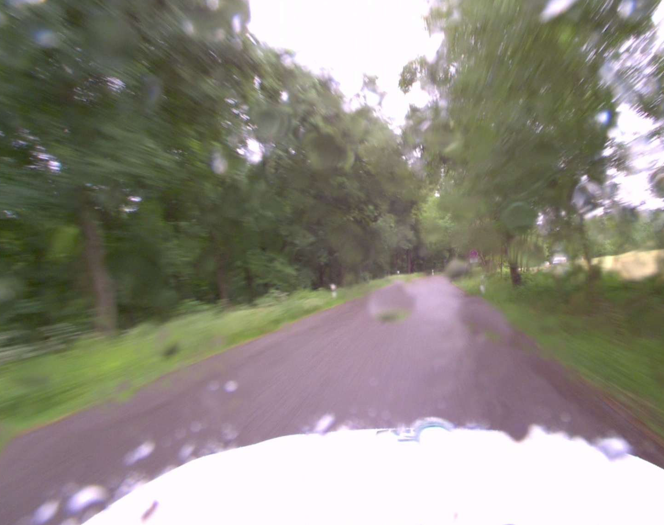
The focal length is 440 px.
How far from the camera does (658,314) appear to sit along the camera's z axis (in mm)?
7597

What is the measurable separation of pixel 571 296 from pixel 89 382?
39.9 ft

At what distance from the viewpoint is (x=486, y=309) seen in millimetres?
14273

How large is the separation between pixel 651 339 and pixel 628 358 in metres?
1.10

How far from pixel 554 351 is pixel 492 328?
2.58 meters

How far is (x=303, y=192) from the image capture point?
29641mm

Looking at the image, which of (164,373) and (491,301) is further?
(491,301)

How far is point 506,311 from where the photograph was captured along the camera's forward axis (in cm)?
1330

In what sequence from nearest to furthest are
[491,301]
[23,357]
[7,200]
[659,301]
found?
[23,357], [659,301], [7,200], [491,301]

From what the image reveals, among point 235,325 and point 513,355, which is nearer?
point 513,355

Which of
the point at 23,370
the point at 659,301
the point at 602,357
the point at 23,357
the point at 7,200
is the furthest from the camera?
the point at 7,200

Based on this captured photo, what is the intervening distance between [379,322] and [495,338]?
13.2ft

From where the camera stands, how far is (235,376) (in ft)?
22.3

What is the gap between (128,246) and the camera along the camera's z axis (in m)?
17.8

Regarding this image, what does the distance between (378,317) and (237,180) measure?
11.6 meters

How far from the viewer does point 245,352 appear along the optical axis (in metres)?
8.79

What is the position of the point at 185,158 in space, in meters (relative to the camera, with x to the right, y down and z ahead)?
(-4.87, -3.56, 16.49)

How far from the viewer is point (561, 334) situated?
372 inches

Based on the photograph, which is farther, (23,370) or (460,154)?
(23,370)

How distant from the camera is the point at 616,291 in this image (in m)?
11.9

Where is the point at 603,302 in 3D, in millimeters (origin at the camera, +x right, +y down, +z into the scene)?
(7114, 1025, 10603)

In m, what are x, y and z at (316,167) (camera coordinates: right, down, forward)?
(-0.71, -5.73, 27.70)

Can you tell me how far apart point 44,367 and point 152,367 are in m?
1.45
